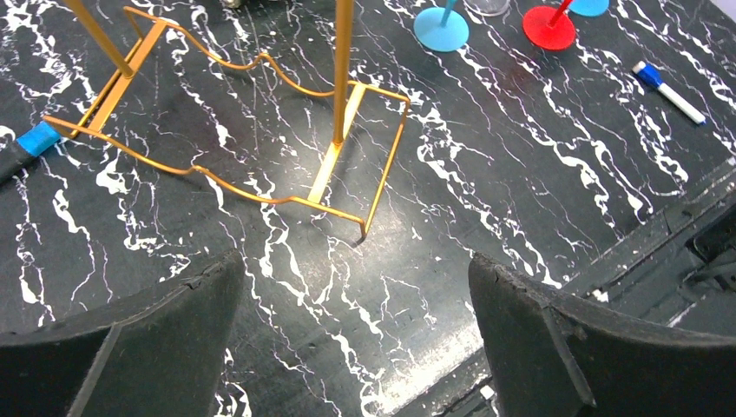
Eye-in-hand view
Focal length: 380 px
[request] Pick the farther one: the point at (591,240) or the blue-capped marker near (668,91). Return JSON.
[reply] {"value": "blue-capped marker near (668,91)"}
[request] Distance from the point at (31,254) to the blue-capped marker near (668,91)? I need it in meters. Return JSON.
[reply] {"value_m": 0.767}
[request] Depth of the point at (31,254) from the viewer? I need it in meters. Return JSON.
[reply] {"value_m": 0.367}
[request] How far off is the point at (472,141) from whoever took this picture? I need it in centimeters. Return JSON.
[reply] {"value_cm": 44.9}
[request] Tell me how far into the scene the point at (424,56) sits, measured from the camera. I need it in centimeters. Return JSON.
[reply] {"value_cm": 48.4}
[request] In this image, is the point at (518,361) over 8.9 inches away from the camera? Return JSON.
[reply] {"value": false}
